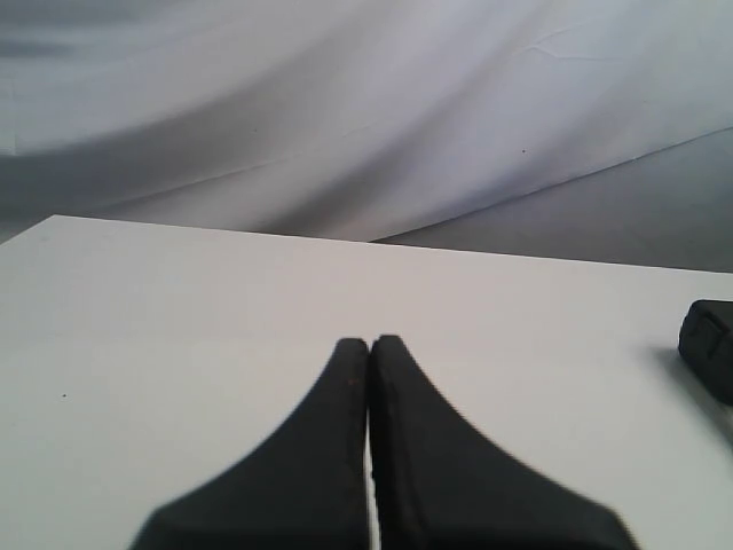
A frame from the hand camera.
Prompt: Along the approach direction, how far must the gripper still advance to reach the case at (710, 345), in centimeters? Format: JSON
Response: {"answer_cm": 30.8}

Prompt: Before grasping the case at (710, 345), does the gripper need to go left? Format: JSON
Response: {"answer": false}

